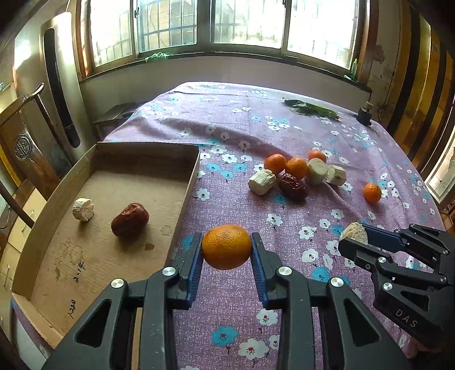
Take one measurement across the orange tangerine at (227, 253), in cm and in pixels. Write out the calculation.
Actual span: about 2.9 cm
Edge pixels: (221, 225), (231, 269)
Span in pixels = sqrt((231 - 221)^2 + (269 - 225)^2) = 45 px
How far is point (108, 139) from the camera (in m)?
0.317
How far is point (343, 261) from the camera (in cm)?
16.8
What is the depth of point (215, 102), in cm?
46.8
